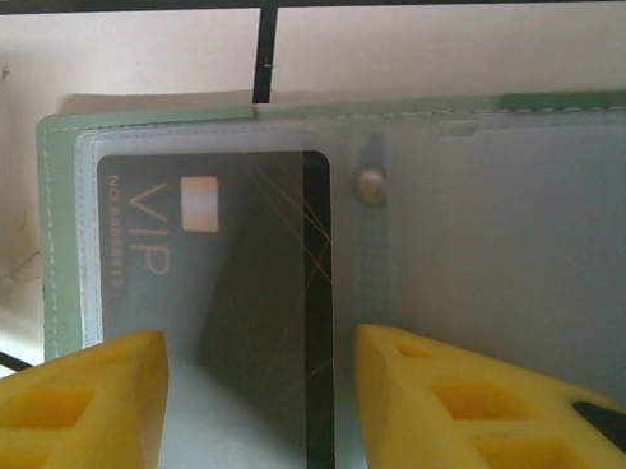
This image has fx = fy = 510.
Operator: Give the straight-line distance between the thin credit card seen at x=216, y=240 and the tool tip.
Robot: 2.4 centimetres
